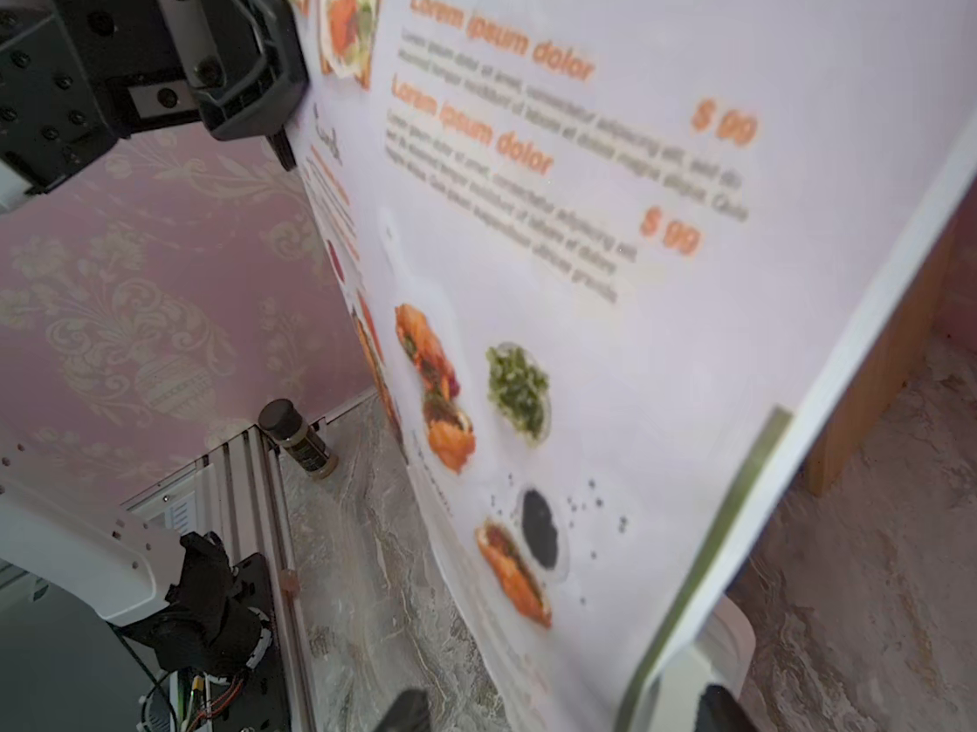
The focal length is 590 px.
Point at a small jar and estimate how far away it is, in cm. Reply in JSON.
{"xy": [283, 422], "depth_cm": 67.7}
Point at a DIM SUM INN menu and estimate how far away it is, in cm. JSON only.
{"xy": [661, 99], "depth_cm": 6.5}
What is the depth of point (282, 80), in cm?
15.0
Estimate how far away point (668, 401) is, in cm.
7.2
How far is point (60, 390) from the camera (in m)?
0.697
